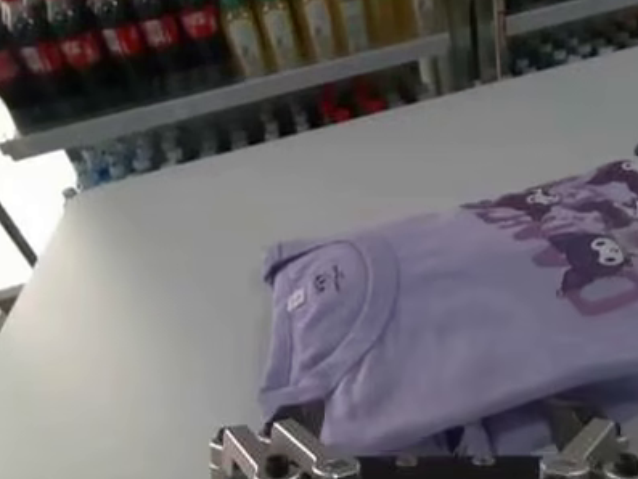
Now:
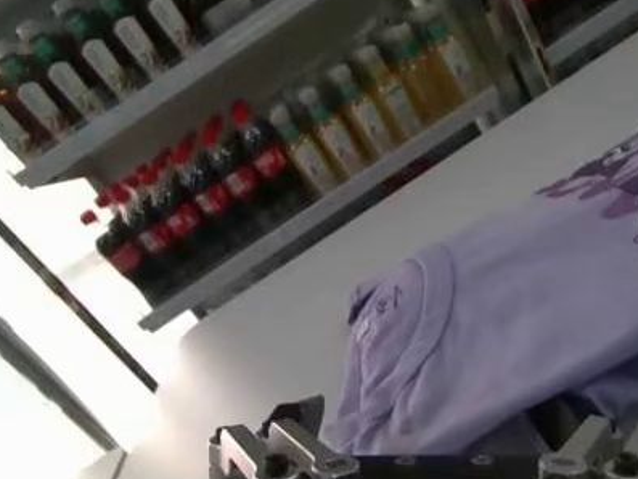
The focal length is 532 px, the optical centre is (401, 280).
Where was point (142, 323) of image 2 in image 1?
[3, 147]
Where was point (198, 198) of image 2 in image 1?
[106, 32]
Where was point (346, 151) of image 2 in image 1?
[284, 43]
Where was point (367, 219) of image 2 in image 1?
[298, 143]
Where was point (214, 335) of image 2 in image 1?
[111, 209]
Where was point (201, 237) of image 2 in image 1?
[98, 76]
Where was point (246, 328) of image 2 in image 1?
[150, 216]
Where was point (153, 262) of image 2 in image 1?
[33, 85]
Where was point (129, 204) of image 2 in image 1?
[16, 6]
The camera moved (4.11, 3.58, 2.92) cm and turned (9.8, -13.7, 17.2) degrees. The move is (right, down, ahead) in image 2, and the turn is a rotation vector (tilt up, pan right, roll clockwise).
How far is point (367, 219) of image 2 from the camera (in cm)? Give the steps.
Same point in image 1: (298, 143)
Lens distortion: small
Without the rotation = (298, 143) rotated by (-9.8, 13.7, -17.2) degrees = (405, 254)
Shift in x = 405 - 367 = 38 px
Pixels from centre = 405 - 401 = 4 px
Depth = (focal length * move right - pixels from centre * move ahead) / shift = (532 * 4.11 - 4 * 2.92) / 38 = (2186.52 - 11.68) / 38 = 2174.84 / 38 = 57.2 cm
